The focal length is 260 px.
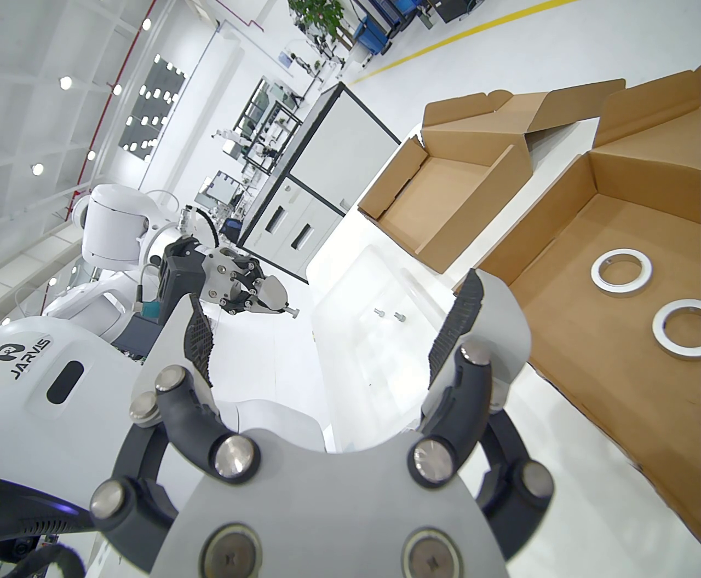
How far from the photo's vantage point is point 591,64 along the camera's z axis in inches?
44.65

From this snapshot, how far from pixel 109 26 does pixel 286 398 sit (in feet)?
18.434

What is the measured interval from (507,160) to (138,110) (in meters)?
6.419

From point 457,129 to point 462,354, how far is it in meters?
0.556

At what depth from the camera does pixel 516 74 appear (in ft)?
5.124

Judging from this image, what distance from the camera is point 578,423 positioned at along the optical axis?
0.739 feet

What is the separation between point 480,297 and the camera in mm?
84

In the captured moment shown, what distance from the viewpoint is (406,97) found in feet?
9.267

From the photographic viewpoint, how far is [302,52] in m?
4.537

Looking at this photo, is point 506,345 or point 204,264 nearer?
point 506,345

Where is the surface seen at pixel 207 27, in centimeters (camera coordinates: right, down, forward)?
(-219.4, -436.5, 419.7)

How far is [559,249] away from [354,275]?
317mm

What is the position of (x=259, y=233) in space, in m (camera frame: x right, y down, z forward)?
(-0.313, -0.190, 1.059)

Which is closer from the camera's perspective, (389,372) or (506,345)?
(506,345)

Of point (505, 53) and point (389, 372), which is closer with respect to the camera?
point (389, 372)

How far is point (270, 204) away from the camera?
1070mm

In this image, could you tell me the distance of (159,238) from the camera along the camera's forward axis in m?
0.324

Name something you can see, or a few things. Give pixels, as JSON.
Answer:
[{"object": "bolt", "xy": [290, 311]}]
